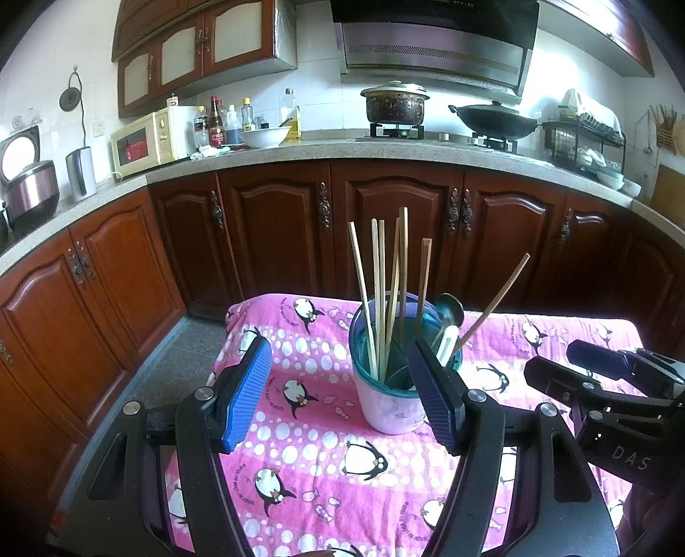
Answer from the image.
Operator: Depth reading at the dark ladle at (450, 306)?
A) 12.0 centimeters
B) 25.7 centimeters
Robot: B
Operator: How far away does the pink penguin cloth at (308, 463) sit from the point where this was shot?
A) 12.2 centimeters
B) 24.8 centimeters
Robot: B
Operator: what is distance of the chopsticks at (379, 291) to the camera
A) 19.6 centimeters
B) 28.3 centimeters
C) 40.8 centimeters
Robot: B
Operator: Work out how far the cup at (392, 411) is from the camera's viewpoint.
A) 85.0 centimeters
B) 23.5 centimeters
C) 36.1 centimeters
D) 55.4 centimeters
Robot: B
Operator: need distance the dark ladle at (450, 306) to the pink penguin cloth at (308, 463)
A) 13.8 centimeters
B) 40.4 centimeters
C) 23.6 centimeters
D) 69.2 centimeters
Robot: C
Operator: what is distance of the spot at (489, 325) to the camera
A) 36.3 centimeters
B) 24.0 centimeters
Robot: A
